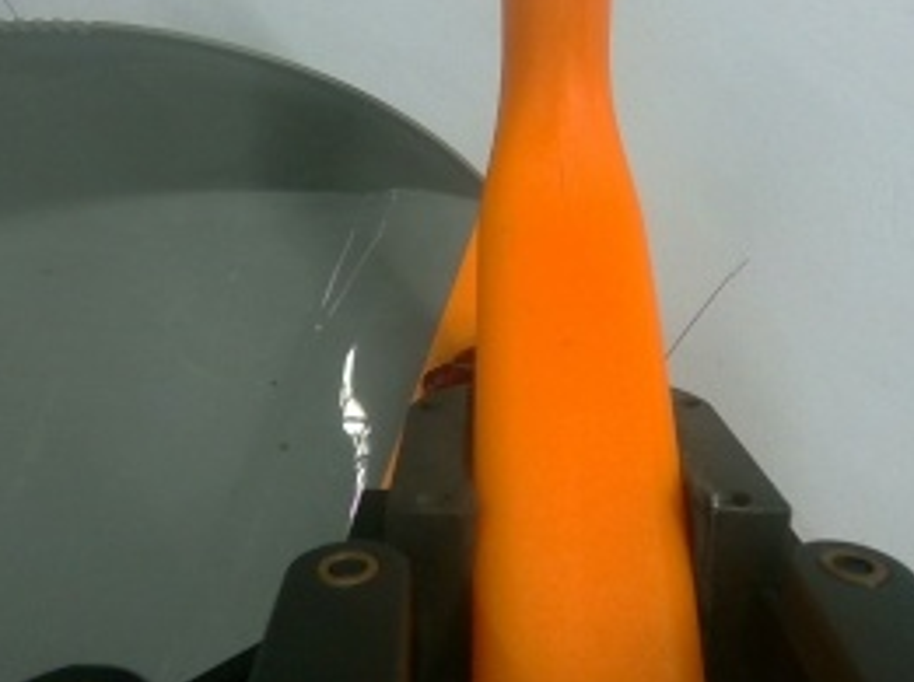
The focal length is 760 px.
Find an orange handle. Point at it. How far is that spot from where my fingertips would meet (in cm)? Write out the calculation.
Where the fingertips would meet: at (545, 449), depth ≈ 11.2 cm
Orange handle: at (586, 666), depth ≈ 7.3 cm
Ahead = object depth - fingertip depth = 7.3 - 11.2 = -3.9 cm
Right of the fingertips ≈ 0.1 cm
Down from the fingertips ≈ 1.9 cm
Total distance = √(ahead² + right² + down²) = √((-3.9)² + 0.1² + 1.9²) = 4.3 cm
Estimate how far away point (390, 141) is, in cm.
17.7
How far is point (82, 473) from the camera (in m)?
0.144
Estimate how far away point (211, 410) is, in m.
0.152
